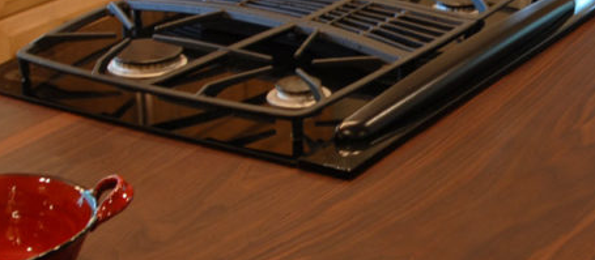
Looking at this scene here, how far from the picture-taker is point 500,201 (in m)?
1.19

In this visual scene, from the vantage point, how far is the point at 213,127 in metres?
1.37

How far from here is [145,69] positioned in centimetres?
144

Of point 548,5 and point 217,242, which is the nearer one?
point 217,242

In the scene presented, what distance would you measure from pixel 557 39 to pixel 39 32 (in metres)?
1.72

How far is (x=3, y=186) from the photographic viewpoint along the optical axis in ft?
3.64

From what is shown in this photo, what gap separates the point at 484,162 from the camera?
1.28 metres

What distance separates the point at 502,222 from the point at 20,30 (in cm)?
205

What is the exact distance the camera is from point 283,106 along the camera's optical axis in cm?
135

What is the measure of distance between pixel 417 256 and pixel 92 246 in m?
0.31

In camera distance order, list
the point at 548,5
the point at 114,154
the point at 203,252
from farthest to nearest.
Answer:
the point at 548,5, the point at 114,154, the point at 203,252

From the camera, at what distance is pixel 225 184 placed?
1.25 metres

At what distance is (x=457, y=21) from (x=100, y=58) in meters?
0.45

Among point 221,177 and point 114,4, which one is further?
point 114,4

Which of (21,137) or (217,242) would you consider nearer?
(217,242)

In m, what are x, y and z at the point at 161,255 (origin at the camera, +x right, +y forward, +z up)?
(-0.13, 1.12, -0.12)

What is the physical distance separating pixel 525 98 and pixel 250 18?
375mm

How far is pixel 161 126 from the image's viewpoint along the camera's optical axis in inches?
54.3

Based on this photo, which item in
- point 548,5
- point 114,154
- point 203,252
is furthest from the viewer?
point 548,5

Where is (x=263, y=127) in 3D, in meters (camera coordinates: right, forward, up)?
(-0.04, 1.37, 0.00)

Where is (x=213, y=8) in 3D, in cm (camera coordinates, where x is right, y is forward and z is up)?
(-11, 162, 16)

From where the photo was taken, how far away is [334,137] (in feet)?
4.34

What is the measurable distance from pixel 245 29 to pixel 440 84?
1.12 ft
